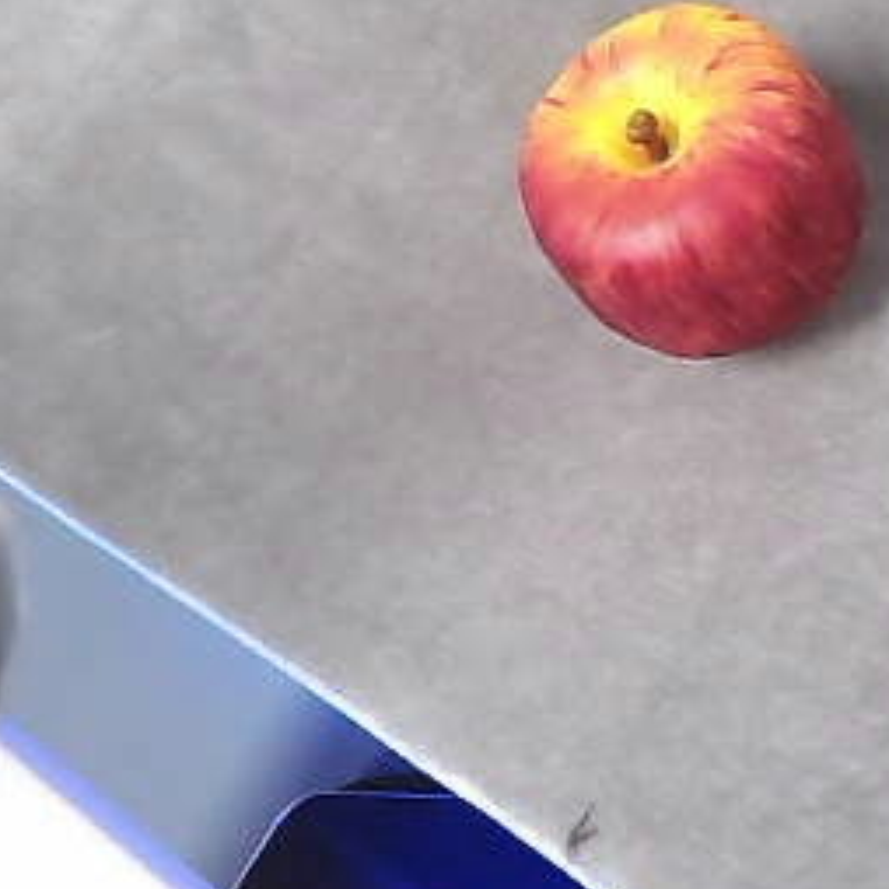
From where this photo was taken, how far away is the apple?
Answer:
The apple is at a depth of 31.1 cm.
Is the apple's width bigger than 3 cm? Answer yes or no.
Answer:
Yes.
